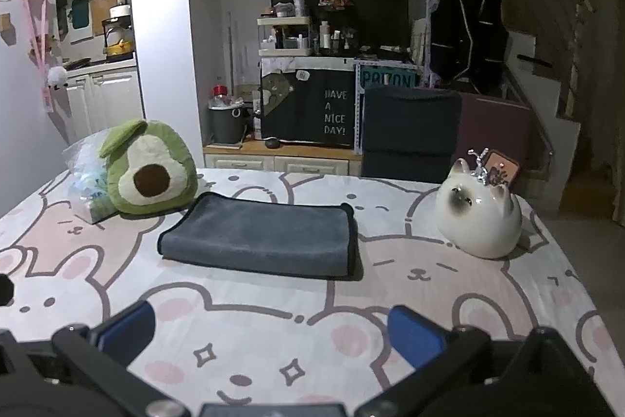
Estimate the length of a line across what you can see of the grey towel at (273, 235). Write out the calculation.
True span ~ 30.5 cm
Endpoints: (172, 227), (357, 243)
Apparent span = sqrt((357 - 172)**2 + (243 - 227)**2) = 186 px
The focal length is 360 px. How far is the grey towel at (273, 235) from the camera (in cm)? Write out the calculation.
Distance from the camera = focal length * true span / apparent span = 360 * 30.5 / 186 = 59.0 cm
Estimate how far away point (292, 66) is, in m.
2.154
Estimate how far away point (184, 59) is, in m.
2.162
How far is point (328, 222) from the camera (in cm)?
61.7
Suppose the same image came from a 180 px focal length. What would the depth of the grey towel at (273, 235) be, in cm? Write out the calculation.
Distance from the camera = focal length * true span / apparent span = 180 * 30.5 / 186 = 29.5 cm
